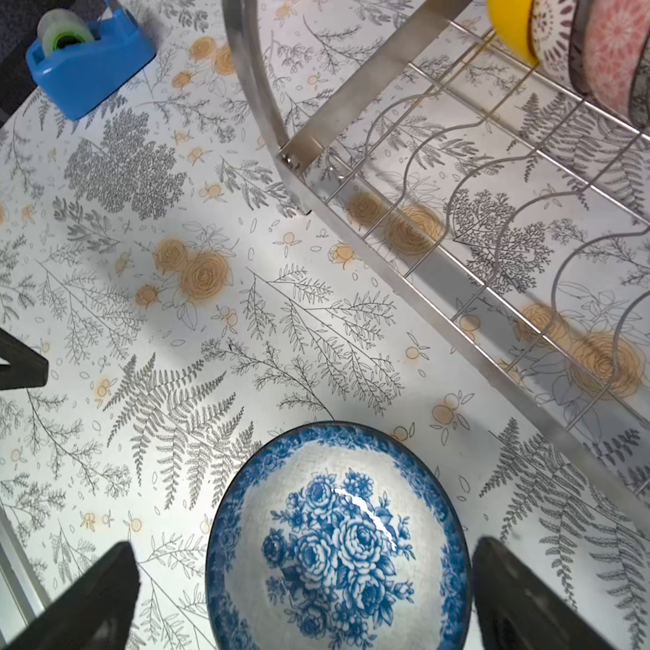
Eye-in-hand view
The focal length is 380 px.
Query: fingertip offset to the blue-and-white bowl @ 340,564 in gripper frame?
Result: 20 mm right, 110 mm down, 77 mm forward
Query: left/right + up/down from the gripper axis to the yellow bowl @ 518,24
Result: 124 mm right, 144 mm up
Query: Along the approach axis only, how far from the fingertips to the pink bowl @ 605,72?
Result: 178 mm
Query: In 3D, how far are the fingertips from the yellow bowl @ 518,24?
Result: 288 mm
